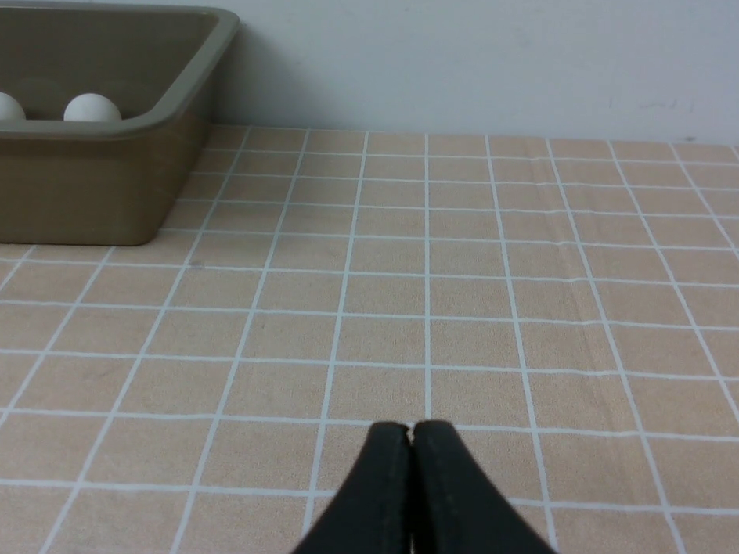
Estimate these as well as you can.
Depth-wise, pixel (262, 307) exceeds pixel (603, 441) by 3.1 inches.
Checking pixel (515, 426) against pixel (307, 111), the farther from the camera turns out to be pixel (307, 111).
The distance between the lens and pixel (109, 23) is 21.1 inches.
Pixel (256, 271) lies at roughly 16.5 inches from the camera.
